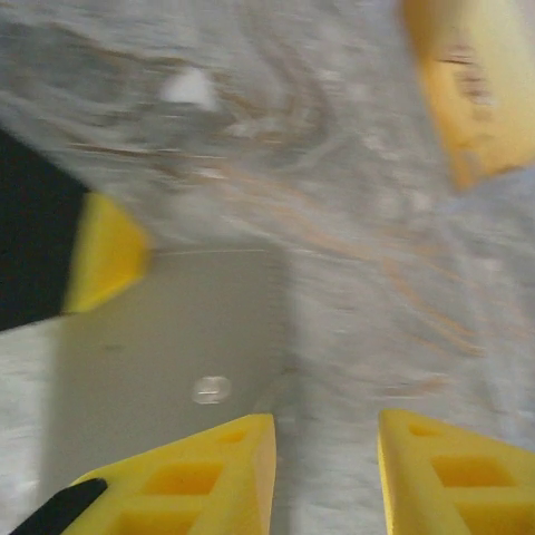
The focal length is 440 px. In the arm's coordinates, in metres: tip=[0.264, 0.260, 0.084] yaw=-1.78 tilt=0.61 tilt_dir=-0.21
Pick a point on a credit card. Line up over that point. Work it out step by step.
Credit card: pixel (488, 84)
Going straight down, the gripper lands at: (327, 395)
Error right in the picture: about 0.055 m
Error up in the picture: about 0.101 m
Picture right, in the arm's axes = (cos(yaw), sin(yaw)) = (cos(-1.78), sin(-1.78)) = (-0.208, -0.978)
Picture up, in the arm's axes = (-sin(yaw), cos(yaw)) = (0.978, -0.208)
Move = error right * picture right + error up * picture up = 0.055 * (-0.208, -0.978) + 0.101 * (0.978, -0.208) = (0.087, -0.075) m
Goal = tip + move = (0.264, 0.260) + (0.087, -0.075) = (0.351, 0.185) m
Distance to move = sqrt(0.087^2 + (-0.075)^2) = 0.115 m
Lined up before moving (within 0.02 m)? 0.115 >= 0.02, so no
